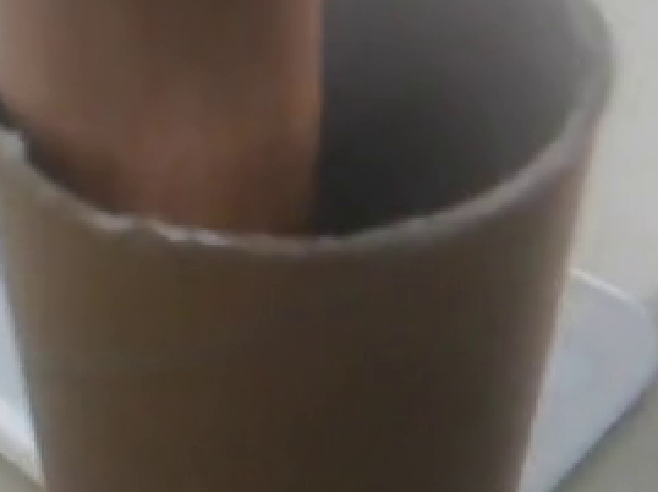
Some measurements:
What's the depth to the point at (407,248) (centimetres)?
About 8 cm.
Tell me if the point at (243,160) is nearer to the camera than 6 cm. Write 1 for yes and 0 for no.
0
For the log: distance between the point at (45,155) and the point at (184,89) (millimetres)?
Estimated: 13 mm.
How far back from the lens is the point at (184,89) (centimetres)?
Close to 9 cm.
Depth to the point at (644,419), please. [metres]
About 0.41 m.
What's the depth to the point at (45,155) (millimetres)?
The depth is 92 mm.
